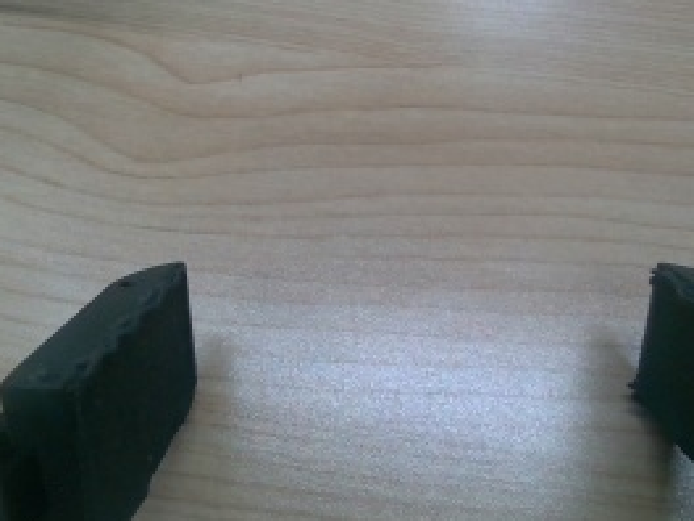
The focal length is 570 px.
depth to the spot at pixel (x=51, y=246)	119 mm
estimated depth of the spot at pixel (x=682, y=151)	126 mm
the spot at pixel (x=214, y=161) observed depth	129 mm
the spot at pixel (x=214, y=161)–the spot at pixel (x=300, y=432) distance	63 mm
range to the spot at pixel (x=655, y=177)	123 mm
